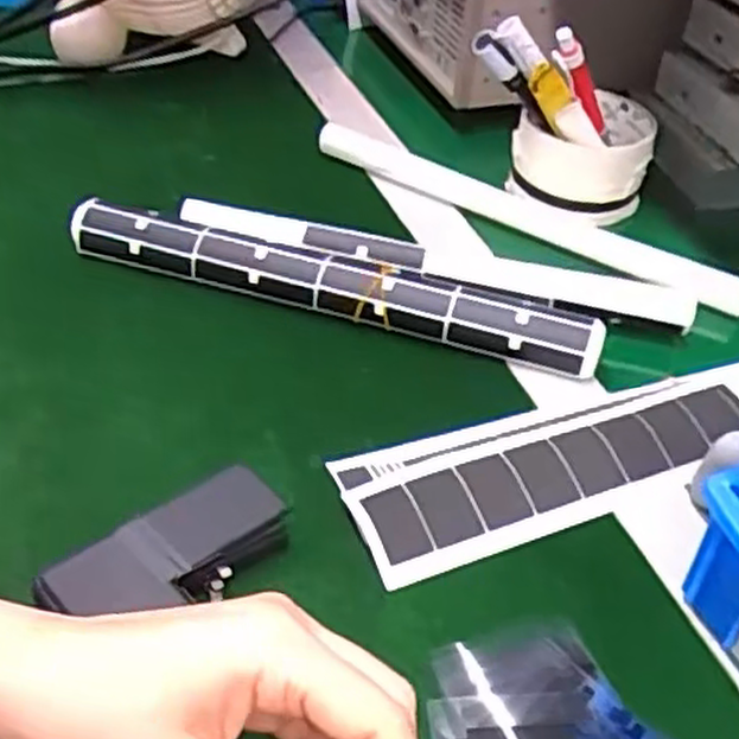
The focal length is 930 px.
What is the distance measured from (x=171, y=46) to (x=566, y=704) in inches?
23.41

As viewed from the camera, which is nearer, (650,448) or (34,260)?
(650,448)

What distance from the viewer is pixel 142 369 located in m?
0.466

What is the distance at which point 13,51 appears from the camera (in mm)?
707

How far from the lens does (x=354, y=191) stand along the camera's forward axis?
626mm

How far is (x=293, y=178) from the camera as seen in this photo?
645 mm

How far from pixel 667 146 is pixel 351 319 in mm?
303

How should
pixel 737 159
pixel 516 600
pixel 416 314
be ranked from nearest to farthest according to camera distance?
pixel 516 600 < pixel 416 314 < pixel 737 159

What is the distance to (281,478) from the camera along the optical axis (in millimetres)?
433

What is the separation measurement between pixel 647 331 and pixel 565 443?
0.121 meters

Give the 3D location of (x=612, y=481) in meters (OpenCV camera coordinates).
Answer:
(0.112, 0.051, 0.428)

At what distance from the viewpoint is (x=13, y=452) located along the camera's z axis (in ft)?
1.410

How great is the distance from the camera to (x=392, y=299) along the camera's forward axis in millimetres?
502

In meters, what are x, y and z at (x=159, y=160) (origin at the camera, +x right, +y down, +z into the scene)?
(-0.147, -0.146, 0.651)

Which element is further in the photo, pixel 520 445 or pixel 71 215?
pixel 71 215

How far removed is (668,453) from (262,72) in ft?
1.595

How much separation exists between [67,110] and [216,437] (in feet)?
1.198

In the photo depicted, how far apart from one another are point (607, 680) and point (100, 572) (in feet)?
0.654

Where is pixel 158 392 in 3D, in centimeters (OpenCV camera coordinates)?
(-10.5, 1.1, 45.6)

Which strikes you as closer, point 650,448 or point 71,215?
point 650,448

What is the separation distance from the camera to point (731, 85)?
25.81 inches

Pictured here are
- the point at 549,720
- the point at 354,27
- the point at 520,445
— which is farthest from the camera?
the point at 354,27

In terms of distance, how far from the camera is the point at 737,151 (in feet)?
2.084
